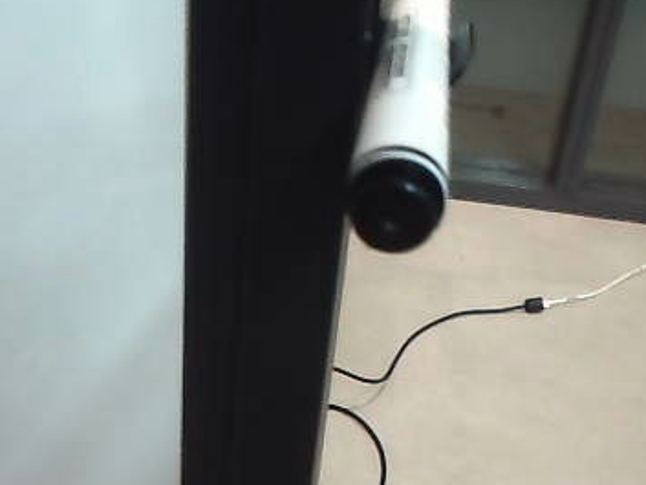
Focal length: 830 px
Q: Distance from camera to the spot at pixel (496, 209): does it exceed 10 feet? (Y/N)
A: N
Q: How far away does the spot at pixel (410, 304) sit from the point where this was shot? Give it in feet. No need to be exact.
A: 5 feet
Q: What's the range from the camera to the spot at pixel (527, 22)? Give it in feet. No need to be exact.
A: 5 feet
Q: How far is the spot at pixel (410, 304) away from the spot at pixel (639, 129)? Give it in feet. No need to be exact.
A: 2 feet
